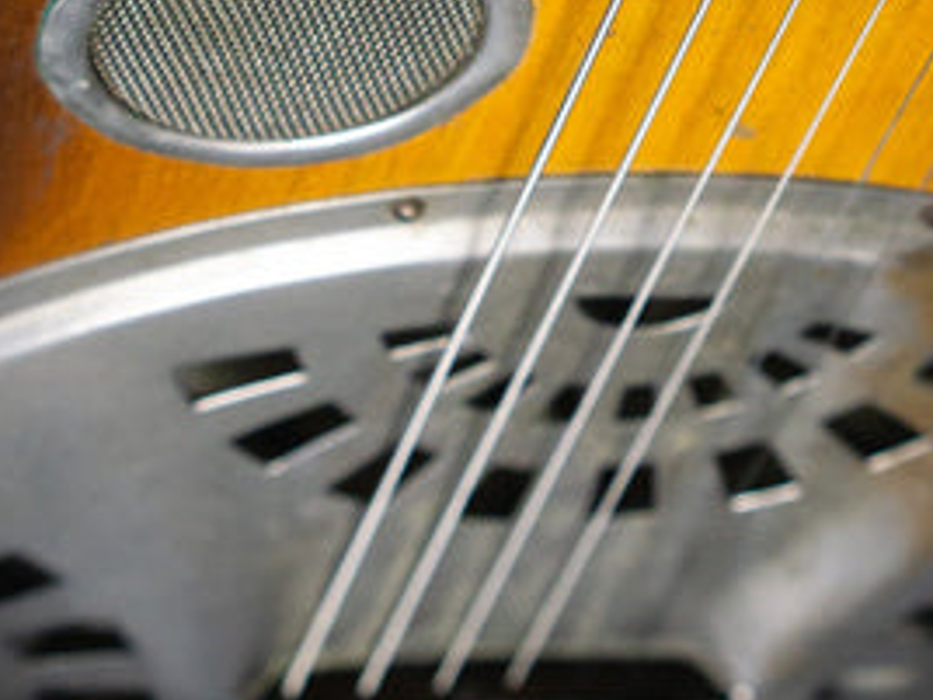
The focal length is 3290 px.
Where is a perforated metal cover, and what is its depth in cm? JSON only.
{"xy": [287, 29], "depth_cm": 39.4}
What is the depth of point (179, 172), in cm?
41.0
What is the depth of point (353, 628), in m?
0.477
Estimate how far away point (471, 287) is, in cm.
42.5
